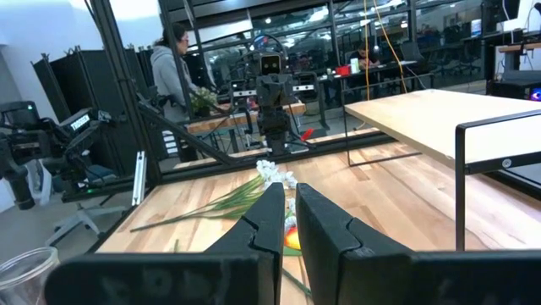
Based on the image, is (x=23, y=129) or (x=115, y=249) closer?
(x=115, y=249)

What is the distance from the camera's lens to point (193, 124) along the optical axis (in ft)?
5.74

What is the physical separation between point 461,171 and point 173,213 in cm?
52.1

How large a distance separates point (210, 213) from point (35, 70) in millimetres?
4030

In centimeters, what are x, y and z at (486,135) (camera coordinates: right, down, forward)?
(19.6, -1.2, 24.5)

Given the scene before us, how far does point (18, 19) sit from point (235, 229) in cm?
453.6

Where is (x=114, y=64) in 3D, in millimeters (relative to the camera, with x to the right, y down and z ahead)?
(-391, -215, 688)

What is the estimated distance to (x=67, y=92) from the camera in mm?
3307

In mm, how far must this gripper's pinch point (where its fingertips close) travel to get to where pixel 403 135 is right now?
285

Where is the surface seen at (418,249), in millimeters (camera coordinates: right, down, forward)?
(193, 129, 352)

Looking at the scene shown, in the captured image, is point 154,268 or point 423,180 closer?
point 154,268

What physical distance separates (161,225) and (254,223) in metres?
0.53

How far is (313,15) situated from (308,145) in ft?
12.29

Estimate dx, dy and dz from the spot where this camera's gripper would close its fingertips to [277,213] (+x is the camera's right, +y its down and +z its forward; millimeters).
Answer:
(-8, -1, -31)

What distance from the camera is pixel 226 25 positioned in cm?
389.0

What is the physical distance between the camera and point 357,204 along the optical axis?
481 mm

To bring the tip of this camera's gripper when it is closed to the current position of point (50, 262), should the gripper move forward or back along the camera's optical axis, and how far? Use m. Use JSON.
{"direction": "forward", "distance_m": 0.117}

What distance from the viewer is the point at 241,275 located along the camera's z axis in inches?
1.34

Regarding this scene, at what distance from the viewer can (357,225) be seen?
0.07 metres

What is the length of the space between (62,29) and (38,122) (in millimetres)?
3460

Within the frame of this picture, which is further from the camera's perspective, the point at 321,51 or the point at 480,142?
the point at 321,51

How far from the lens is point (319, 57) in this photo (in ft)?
13.37

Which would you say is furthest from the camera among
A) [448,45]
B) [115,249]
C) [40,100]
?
[448,45]

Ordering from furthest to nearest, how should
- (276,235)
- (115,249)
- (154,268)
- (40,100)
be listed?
(40,100), (115,249), (276,235), (154,268)

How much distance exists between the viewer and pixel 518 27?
10.067 feet

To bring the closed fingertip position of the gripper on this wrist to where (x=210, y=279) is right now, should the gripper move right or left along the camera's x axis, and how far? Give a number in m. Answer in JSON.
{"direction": "left", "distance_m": 0.018}

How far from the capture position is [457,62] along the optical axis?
12.935ft
